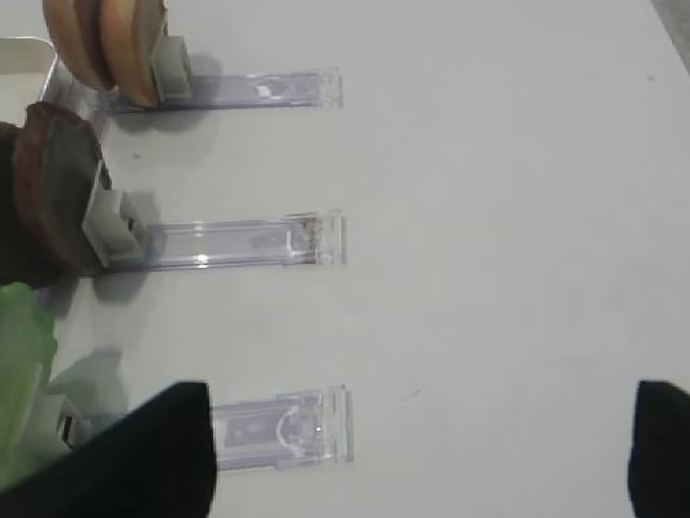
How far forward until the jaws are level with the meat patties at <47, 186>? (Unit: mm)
180 mm
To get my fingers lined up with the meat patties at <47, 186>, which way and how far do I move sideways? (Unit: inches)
6.3 in left
